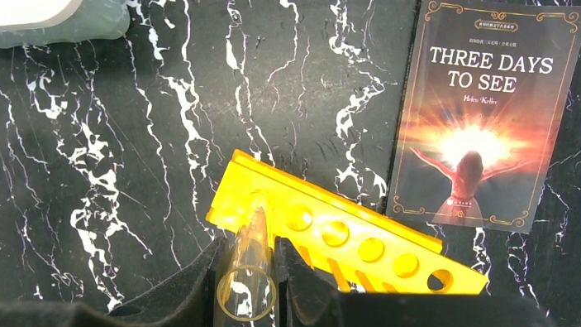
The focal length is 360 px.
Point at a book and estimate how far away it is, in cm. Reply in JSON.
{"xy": [496, 50], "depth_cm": 33.1}
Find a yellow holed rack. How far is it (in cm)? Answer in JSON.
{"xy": [352, 243], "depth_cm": 28.3}
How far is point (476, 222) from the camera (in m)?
0.363
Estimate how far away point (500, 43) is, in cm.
32.9
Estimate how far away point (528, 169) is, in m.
0.346
